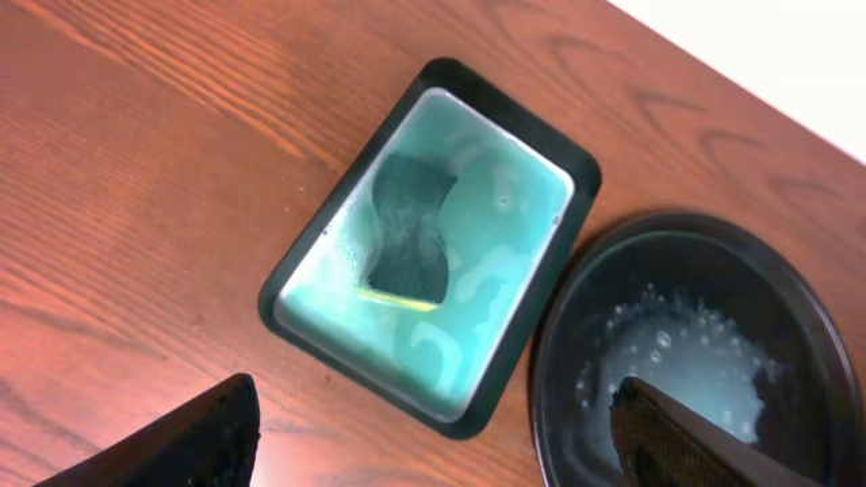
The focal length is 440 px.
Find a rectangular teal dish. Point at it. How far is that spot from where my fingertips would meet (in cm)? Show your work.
Where the fingertips would meet: at (431, 399), depth ≈ 9.5 cm
Rectangular teal dish: at (514, 177), depth ≈ 40.3 cm
Forward = object depth - fingertip depth = 40.3 - 9.5 = 30.8 cm
Right of the fingertips ≈ 7.3 cm
Down from the fingertips ≈ -9.5 cm
Distance = √(forward² + right² + down²) = √(30.8² + 7.3² + (-9.5)²) = 33.0 cm
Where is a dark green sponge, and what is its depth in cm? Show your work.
Position in the image: (409, 229)
Opposite edges: (400, 306), (419, 160)
Apparent size = √((419 - 400)² + (306 - 160)²) = 147 px
Actual size ≈ 11.6 cm
Distance from the camera = focal length · actual size / apparent size = 440 · 11.6 / 147 = 34.7 cm
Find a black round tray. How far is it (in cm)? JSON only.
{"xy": [568, 407], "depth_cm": 36.8}
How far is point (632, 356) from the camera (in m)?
0.39
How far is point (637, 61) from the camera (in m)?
0.48
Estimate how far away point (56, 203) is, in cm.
30.8
